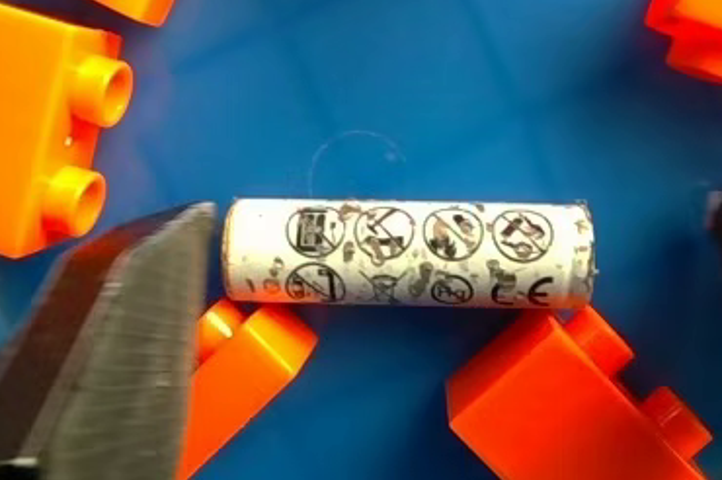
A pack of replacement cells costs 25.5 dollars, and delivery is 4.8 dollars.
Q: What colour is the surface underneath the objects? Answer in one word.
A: Blue
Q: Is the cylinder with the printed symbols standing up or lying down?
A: Lying on its side
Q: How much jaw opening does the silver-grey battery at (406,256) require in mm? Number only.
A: 13
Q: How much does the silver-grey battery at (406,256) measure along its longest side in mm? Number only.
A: 47
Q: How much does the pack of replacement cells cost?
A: The pack of replacement cells costs 25.5 dollars.
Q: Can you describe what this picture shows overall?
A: A worn white battery with printed warning symbols lies on a blue surface. Several orange and red toy building bricks are scattered around it. A dark gripper finger reaches in from the left.
